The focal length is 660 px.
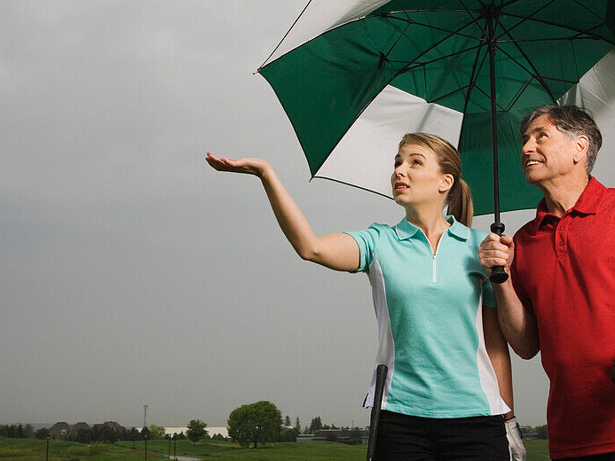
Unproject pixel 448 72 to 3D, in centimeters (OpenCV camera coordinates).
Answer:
(65, -73, 303)

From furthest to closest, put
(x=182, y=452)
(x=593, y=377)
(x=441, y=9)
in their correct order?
(x=182, y=452), (x=441, y=9), (x=593, y=377)

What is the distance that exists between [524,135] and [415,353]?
2.59 feet

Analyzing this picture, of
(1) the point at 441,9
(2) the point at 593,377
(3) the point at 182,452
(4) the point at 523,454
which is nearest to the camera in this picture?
(2) the point at 593,377

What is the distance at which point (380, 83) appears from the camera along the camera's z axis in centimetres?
296

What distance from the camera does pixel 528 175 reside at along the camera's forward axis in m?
2.06

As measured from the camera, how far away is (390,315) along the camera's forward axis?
6.67 feet

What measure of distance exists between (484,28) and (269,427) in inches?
2282

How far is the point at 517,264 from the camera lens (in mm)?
2053

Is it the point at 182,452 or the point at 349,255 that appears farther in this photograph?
the point at 182,452

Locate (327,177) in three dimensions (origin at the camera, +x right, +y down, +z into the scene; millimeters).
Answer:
(86, -229, 2886)

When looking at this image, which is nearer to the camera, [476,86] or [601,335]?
[601,335]

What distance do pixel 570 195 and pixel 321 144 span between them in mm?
1162

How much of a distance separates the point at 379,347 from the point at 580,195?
78cm

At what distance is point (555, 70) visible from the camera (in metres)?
2.95

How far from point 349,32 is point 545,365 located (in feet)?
5.04

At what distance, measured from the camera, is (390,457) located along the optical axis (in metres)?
1.91

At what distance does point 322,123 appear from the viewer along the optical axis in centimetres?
284

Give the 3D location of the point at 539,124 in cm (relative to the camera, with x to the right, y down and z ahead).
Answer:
(74, -34, 210)

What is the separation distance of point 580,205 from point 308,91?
49.1 inches

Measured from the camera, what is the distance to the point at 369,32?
2769 mm

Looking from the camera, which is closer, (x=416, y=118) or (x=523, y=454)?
(x=523, y=454)

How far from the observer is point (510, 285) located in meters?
1.98
